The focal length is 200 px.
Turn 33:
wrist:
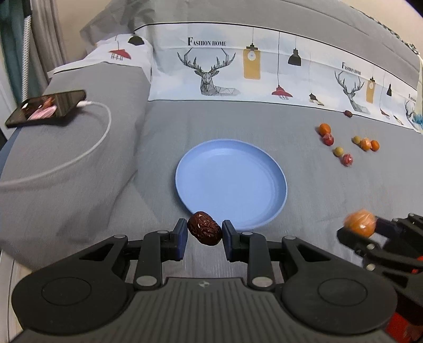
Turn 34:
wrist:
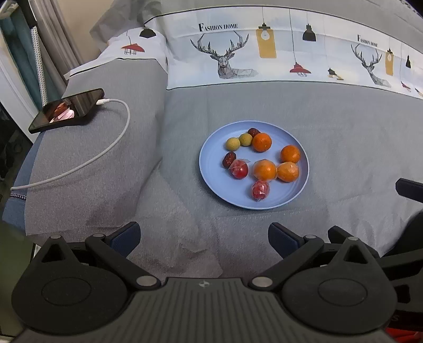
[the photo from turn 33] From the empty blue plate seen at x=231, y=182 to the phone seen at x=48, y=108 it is 34.0 cm.
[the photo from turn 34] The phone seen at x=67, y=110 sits 25.1 cm from the camera.
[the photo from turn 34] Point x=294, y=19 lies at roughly 45.2 cm from the camera.
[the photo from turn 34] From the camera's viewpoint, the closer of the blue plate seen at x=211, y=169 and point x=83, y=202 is point x=83, y=202.
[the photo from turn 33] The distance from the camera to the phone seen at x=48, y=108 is 21.4 cm.
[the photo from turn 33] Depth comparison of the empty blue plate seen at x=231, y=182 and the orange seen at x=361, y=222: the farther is the empty blue plate.
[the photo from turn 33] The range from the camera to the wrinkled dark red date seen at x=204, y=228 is 13.9 cm.
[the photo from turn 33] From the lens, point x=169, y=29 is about 48.7 cm away.
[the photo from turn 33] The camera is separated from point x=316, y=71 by 58.6 cm.
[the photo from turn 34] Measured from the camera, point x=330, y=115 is 41.1 cm away.
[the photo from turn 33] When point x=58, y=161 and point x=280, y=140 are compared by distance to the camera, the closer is point x=58, y=161.
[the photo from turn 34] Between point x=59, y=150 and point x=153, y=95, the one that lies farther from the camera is point x=153, y=95.
